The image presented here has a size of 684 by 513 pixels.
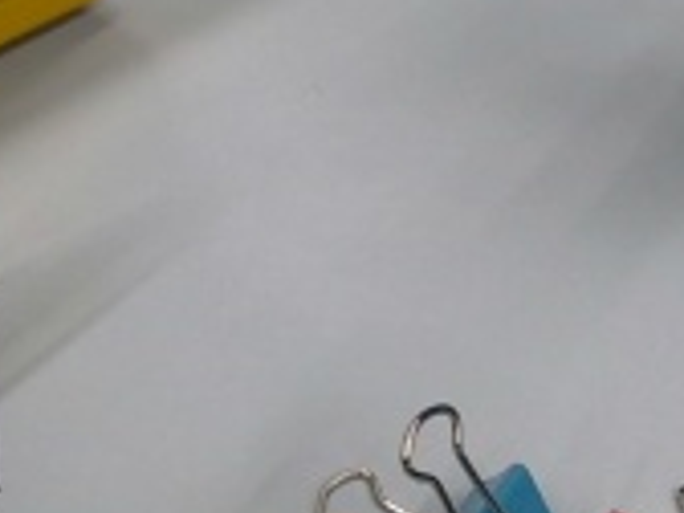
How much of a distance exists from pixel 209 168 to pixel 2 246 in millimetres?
70

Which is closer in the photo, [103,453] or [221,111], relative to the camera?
[103,453]

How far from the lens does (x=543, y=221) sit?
28.3 cm

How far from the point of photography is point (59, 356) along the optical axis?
0.224 m

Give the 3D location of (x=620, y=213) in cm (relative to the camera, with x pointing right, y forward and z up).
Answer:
(8.9, 29.1, 1.4)

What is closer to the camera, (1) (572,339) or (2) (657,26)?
(1) (572,339)

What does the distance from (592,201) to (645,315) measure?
0.049 meters

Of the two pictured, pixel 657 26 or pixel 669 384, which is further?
pixel 657 26

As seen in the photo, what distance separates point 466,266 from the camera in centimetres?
26.5

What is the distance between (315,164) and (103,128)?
72mm

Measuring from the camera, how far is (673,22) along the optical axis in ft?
1.263

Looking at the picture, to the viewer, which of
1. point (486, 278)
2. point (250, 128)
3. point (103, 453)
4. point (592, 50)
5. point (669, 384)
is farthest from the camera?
point (592, 50)

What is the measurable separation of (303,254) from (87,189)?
7.1 centimetres

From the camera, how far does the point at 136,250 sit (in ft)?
0.833

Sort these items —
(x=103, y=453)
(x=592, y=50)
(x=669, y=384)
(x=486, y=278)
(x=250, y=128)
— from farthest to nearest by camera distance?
(x=592, y=50)
(x=250, y=128)
(x=486, y=278)
(x=669, y=384)
(x=103, y=453)

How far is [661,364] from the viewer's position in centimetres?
24.6

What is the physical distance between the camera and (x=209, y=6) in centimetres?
35.7

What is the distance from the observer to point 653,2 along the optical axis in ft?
1.304

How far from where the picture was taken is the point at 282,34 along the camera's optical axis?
34.8 centimetres

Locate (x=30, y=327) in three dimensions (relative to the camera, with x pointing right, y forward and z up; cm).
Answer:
(-8.3, 22.9, -1.9)

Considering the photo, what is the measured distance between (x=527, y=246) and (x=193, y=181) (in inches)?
4.15

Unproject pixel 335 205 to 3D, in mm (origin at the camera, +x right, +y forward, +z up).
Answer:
(-2, 278, 16)

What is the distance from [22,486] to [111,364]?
0.039 m
